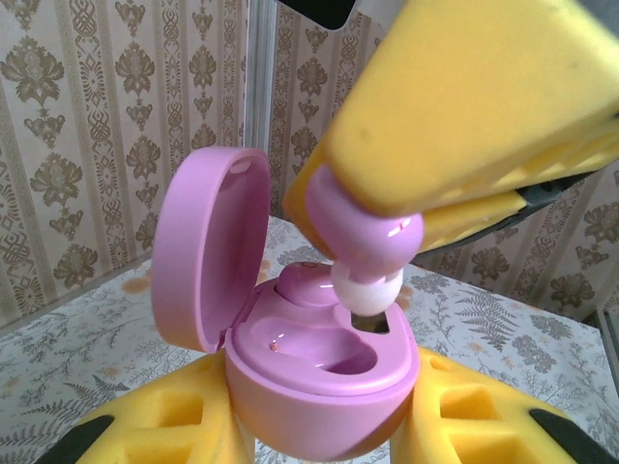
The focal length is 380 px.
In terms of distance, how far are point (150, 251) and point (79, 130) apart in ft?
0.820

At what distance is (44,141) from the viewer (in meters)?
0.471

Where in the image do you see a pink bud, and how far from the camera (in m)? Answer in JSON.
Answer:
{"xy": [363, 237], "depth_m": 0.054}

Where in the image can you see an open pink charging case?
(319, 367)

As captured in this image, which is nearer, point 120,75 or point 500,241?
point 120,75

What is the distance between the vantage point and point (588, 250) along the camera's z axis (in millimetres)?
628

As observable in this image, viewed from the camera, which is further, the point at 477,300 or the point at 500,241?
the point at 500,241

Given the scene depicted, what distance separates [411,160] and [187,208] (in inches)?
1.53

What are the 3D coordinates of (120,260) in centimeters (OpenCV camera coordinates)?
(-32.6, 4.7, 63.5)

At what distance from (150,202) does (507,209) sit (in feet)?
2.152

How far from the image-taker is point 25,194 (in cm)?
47.1

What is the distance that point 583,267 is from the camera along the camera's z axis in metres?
0.641

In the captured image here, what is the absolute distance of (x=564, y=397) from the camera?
0.473 meters

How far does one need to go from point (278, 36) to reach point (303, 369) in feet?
2.620

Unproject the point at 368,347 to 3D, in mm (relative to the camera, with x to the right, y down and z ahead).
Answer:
(11, 23, 76)

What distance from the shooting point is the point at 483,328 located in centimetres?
57.6

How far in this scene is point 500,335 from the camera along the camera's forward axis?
1.852ft

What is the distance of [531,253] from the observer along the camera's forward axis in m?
0.672

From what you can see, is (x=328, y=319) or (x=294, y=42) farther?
(x=294, y=42)
